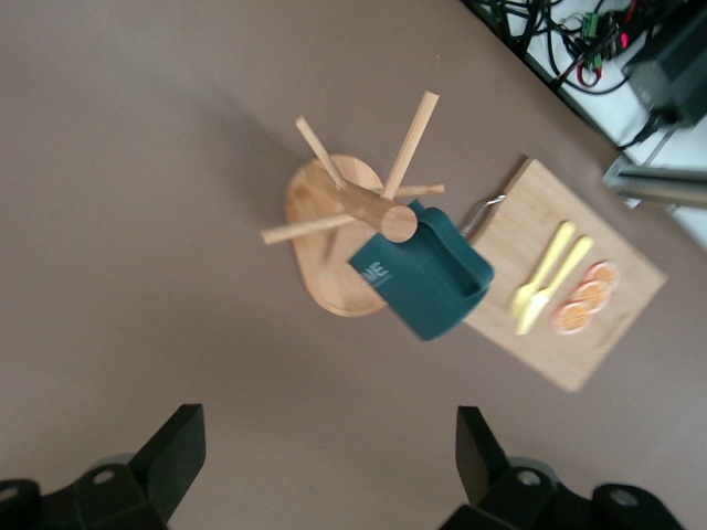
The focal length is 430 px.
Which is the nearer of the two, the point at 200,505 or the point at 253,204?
the point at 253,204

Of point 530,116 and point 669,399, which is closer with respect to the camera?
point 530,116

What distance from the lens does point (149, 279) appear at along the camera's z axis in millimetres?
528

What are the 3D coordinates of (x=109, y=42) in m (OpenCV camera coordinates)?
(-0.263, -0.242, 0.451)

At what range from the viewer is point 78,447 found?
569 millimetres

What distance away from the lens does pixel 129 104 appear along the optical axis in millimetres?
471

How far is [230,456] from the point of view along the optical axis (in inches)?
24.52

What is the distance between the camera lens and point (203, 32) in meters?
0.467

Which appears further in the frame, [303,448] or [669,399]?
[669,399]

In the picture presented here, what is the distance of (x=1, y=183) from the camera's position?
1.527ft

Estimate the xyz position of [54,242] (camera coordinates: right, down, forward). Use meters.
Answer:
(-0.351, -0.032, 0.493)

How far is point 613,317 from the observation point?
27.12 inches

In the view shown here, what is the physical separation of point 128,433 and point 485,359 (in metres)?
0.528

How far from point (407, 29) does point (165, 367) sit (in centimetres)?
52.6

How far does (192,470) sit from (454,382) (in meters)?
0.581

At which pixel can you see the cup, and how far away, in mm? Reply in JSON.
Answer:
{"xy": [426, 283], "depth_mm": 331}

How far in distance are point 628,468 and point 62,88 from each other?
1.078 metres

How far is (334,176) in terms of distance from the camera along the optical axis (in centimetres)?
40.8
